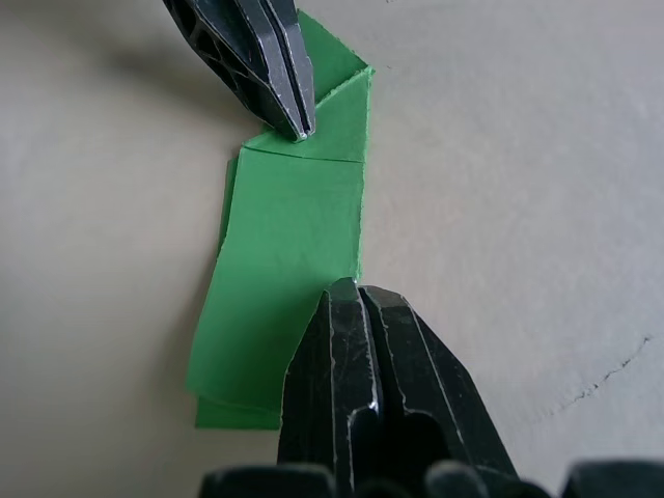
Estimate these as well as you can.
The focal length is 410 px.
Input: If you stretched a string from the surface at (478,225) straight to the surface at (625,156), how long would it be?
Output: 6.1 cm
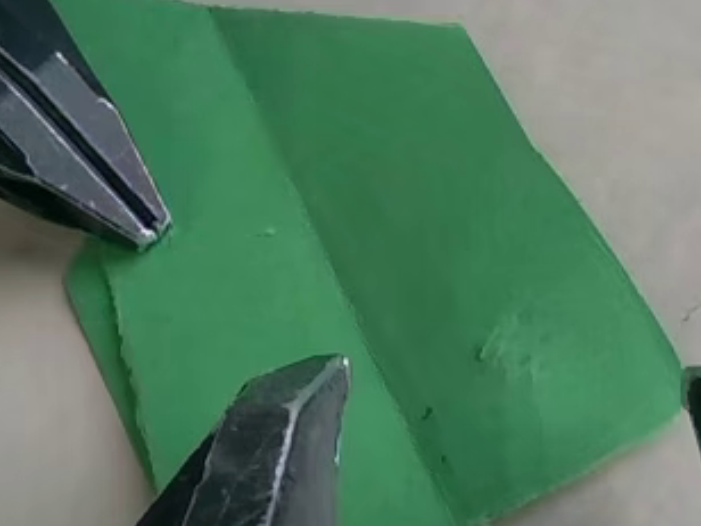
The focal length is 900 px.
Input: If you stretched a string from the surface at (613,126) straight to the surface at (351,288), how long would it be?
Output: 5.2 cm
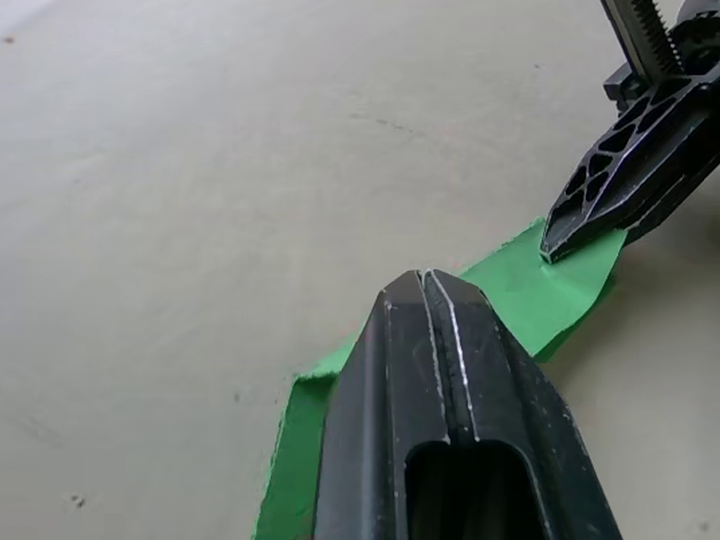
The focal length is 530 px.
Input: If you stretched a string from the surface at (160,391) straight to the surface at (376,176), how long would it be?
Output: 10.5 cm
